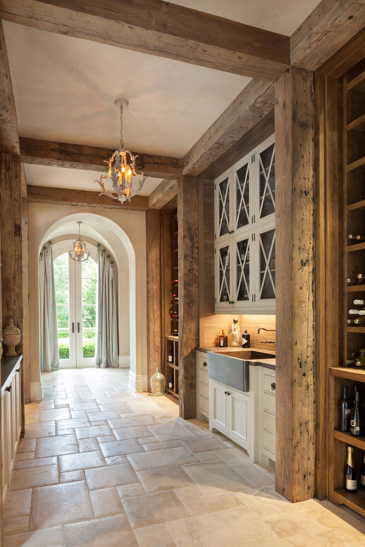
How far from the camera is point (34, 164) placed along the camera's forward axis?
4469 millimetres

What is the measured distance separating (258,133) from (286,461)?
2681mm

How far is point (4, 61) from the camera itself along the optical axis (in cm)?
249

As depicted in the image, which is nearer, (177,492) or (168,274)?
(177,492)

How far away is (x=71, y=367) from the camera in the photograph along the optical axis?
8.59 meters

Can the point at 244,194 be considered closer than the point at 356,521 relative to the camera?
No

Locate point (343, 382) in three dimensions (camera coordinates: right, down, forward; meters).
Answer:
(1.05, 0.71, 2.60)

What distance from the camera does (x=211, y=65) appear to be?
2543 mm

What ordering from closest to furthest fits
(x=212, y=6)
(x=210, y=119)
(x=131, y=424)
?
(x=212, y=6) → (x=210, y=119) → (x=131, y=424)

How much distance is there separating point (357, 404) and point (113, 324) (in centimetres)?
661

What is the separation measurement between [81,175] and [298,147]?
3.37 meters

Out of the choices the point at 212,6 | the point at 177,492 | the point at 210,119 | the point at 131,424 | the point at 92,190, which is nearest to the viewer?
the point at 212,6

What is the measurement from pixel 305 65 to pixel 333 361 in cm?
194

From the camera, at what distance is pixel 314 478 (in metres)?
2.61

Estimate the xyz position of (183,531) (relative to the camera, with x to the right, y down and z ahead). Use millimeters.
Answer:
(3, 1490, 2289)

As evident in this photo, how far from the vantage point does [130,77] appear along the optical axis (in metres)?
2.99

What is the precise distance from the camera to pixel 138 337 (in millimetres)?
6215

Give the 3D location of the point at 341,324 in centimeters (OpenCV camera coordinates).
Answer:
(105, 34, 263)

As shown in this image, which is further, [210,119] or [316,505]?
[210,119]

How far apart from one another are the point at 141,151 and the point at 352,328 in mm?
3040

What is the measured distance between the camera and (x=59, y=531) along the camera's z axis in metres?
2.31

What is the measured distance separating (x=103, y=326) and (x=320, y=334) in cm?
646

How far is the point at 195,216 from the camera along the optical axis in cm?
467
